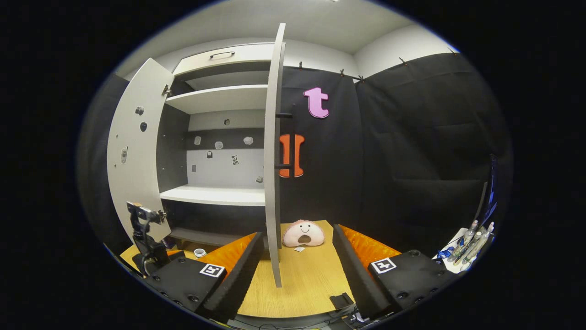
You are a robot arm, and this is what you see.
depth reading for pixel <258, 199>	51 cm
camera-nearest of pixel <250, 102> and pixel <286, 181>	pixel <250, 102>
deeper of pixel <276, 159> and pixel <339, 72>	pixel <339, 72>
